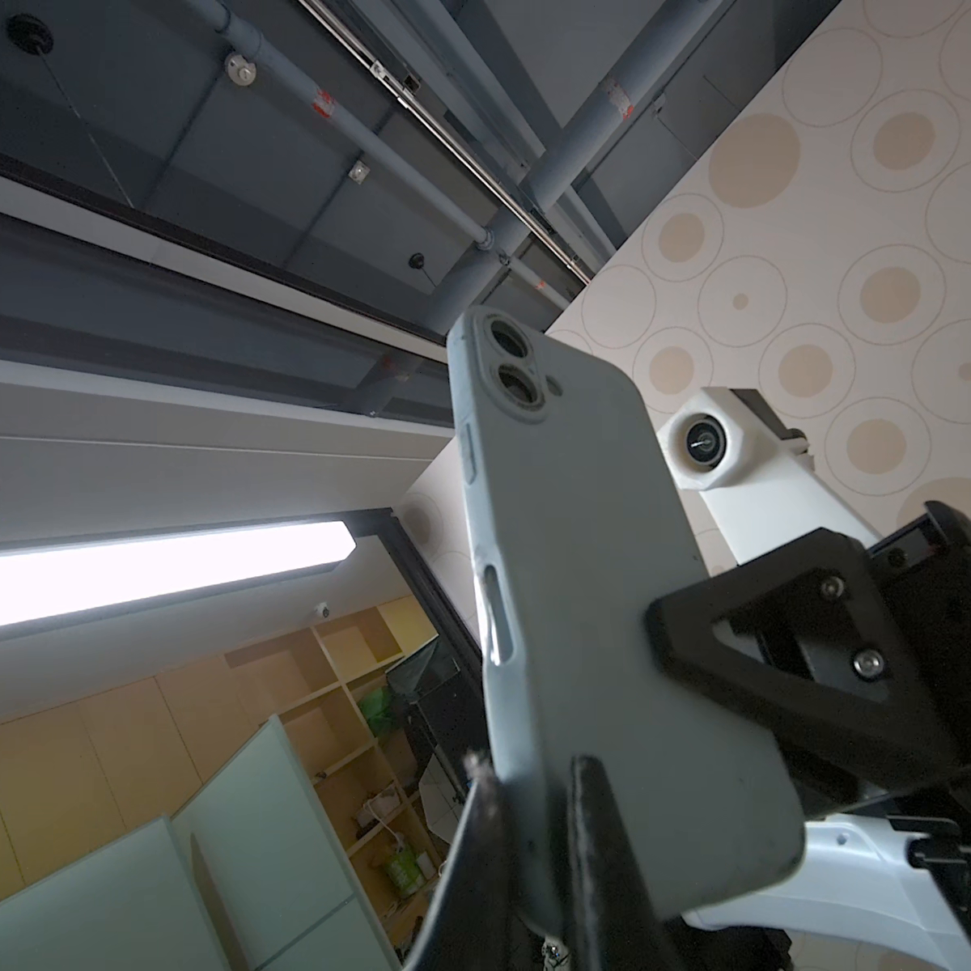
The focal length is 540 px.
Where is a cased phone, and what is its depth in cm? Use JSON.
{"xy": [580, 531], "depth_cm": 13.8}
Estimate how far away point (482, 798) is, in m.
0.082
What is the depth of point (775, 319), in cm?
65.5
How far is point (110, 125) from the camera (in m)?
1.879
